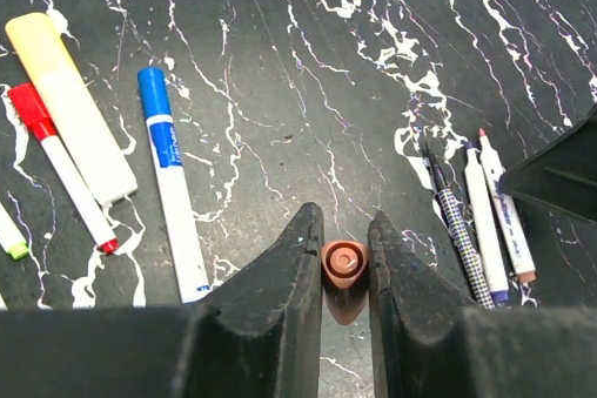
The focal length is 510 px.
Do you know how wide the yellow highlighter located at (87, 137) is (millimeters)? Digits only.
23
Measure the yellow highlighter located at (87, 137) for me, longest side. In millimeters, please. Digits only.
117
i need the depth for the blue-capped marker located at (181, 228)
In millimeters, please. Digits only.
278
